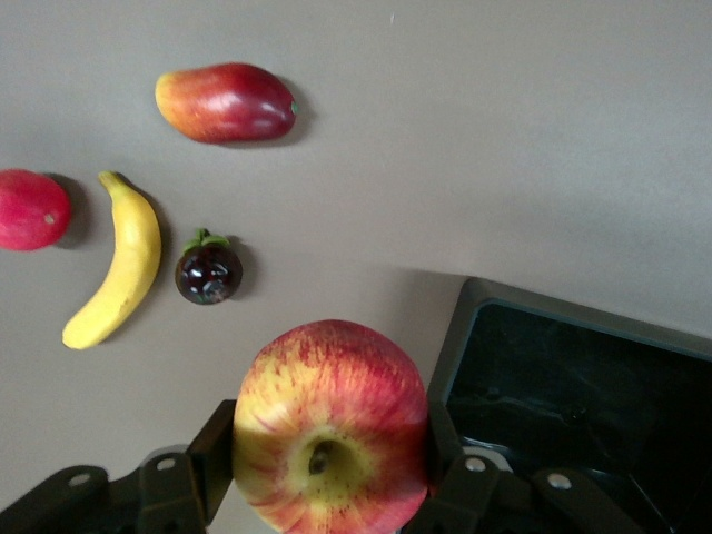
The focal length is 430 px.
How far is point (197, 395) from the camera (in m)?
0.478
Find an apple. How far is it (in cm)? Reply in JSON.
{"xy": [330, 428], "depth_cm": 13.0}
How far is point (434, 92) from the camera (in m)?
0.376
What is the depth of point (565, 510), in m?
0.094
